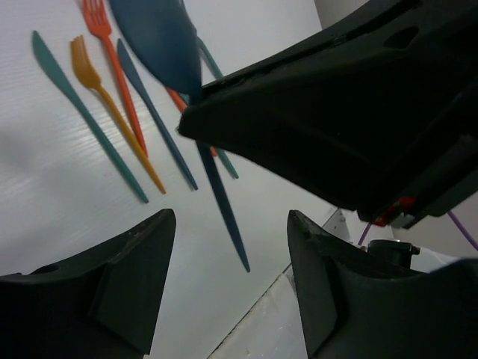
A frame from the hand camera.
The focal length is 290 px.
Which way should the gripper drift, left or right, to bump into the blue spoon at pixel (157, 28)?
Left
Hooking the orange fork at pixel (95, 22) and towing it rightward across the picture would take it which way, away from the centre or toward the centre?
Toward the centre
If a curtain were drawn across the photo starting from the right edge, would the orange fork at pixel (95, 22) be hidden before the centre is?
No
